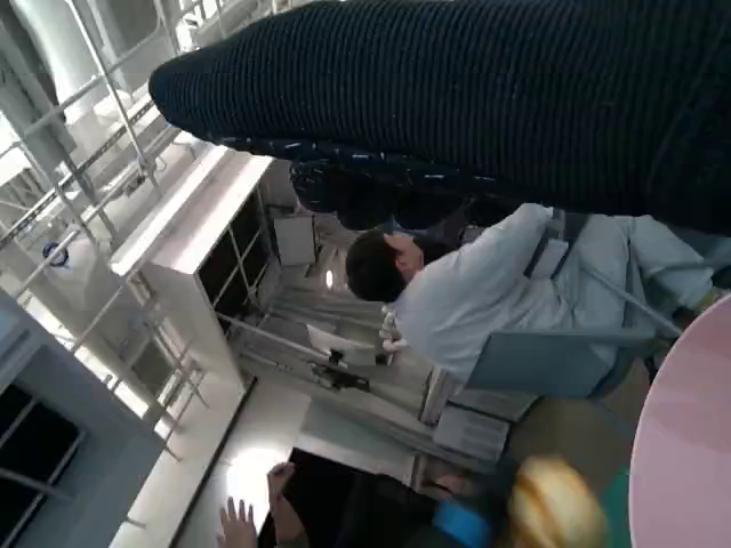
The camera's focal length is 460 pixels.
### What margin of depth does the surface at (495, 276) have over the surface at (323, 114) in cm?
100.9

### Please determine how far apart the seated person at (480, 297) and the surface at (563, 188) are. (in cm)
107.7

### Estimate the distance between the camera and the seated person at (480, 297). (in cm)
110.7

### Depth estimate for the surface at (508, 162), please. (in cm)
6.3

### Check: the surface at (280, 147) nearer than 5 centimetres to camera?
no

